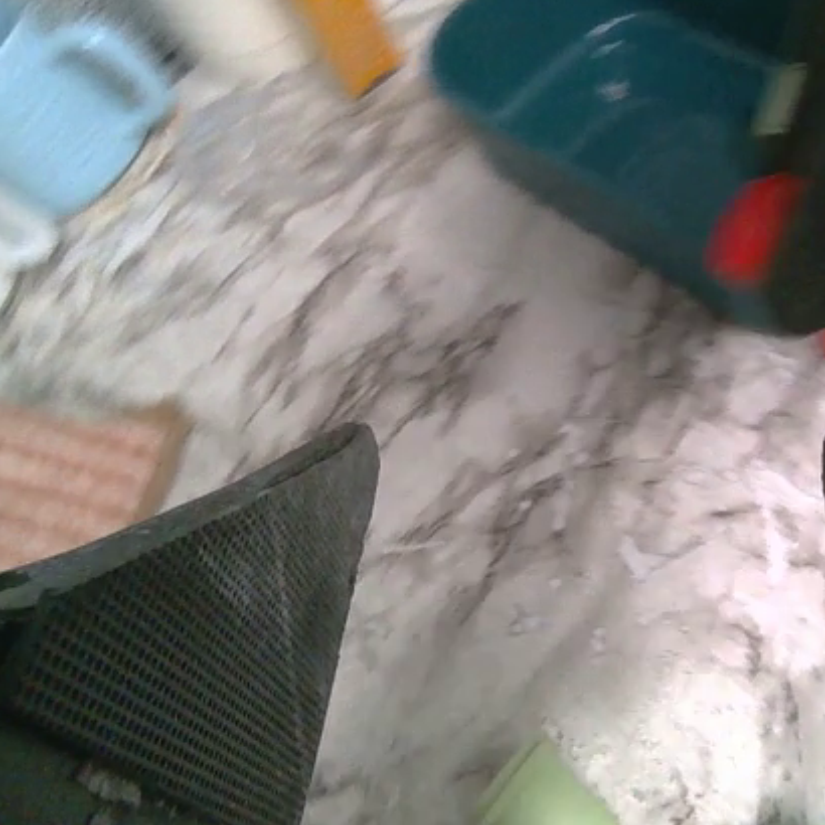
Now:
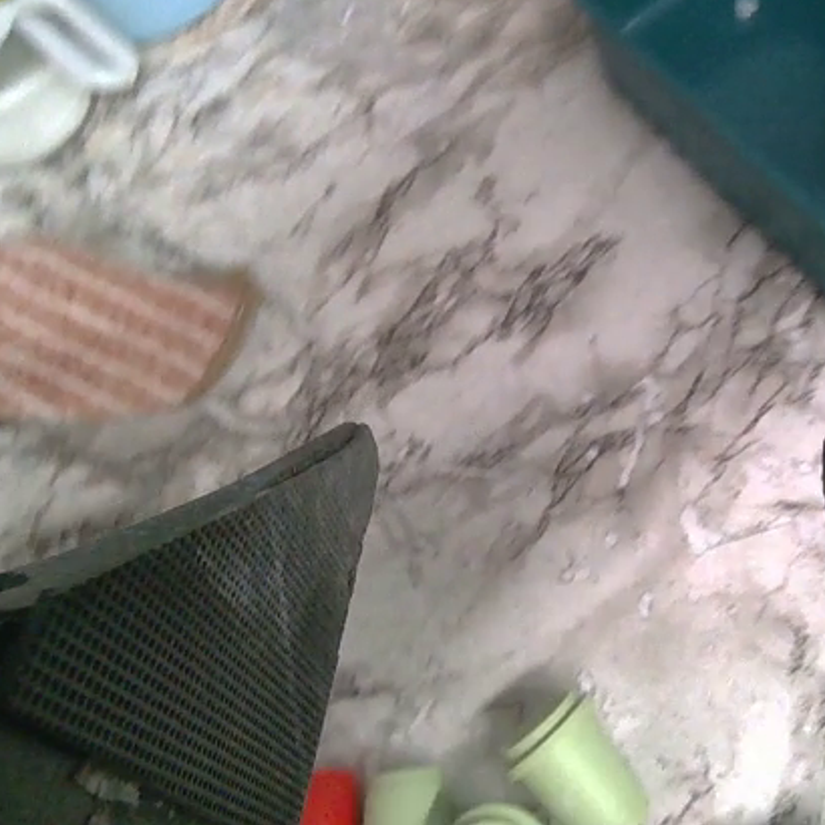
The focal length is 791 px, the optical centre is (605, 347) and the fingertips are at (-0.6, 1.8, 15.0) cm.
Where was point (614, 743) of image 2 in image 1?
[588, 785]
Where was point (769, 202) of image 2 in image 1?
[654, 239]
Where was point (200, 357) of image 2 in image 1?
[134, 486]
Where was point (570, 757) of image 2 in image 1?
[539, 803]
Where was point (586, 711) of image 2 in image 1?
[550, 752]
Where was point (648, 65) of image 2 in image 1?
[527, 144]
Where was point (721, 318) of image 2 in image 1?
[628, 355]
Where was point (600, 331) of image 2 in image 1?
[517, 389]
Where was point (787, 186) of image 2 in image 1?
[668, 222]
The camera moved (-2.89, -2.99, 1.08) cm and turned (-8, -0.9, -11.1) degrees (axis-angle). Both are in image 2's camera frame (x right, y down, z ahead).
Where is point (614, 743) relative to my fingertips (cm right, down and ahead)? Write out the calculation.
Same point in image 1: (588, 785)
Lens distortion: small
Corrected for the turn = (588, 785) rotated by (8, 0.9, 11.1) degrees = (533, 641)
Shift in y = 641 - 743 = -102 px
Pixels from centre = 641 - 347 = 294 px
Depth = (focal length × move down - pixels from centre × move ahead) / shift = (791 × (-2.99) - 294 × 1.08) / (-102) = (-2365.09 - 317.52) / (-102) = -2682.61 / (-102) = 26.3 cm
Right of the camera ≈ 0.3 cm
Down from the camera ≈ 13.3 cm
From the fingertips = (right, down, depth) - fingertips = (0.3, 13.3, 26.3) - (-0.6, 1.8, 15.0) = (0.9, 11.5, 11.3) cm
If I closed now, would that point be between the fingertips? no
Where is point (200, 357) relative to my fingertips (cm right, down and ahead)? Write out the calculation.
Same point in image 1: (134, 486)
Lens distortion: small
Corrected for the turn = (134, 486) rotated by (8, 0.9, 11.1) degrees = (147, 284)
Shift in y = 284 - 357 = -73 px
Pixels from centre = 284 - 347 = -63 px
Depth = (focal length × move down - pixels from centre × move ahead) / shift = (791 × (-2.99) - (-63) × 1.08) / (-73) = (-2365.09 - (-68.04)) / (-73) = -2297.05 / (-73) = 31.5 cm
Right of the camera ≈ -16.3 cm
Down from the camera ≈ 0.4 cm
From the fingertips = (right, down, depth) - fingertips = (-16.3, 0.4, 31.5) - (-0.6, 1.8, 15.0) = (-15.7, -1.4, 16.5) cm
If I closed now, would that point be between the fingertips? no
